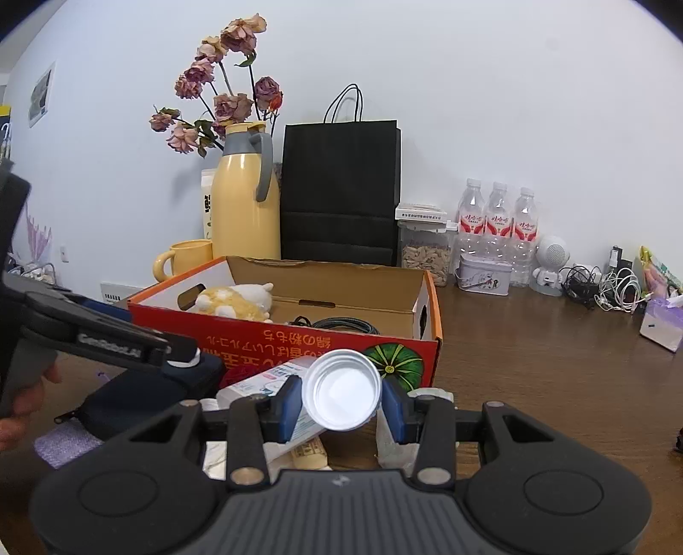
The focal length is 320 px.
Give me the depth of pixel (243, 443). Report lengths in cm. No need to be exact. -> ~7 cm
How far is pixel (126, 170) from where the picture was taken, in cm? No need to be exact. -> ~88 cm
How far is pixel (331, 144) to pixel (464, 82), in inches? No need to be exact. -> ~14 in
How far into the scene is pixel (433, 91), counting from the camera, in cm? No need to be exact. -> ~58 cm
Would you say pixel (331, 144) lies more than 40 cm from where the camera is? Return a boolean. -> True
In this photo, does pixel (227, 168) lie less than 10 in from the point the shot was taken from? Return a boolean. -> False
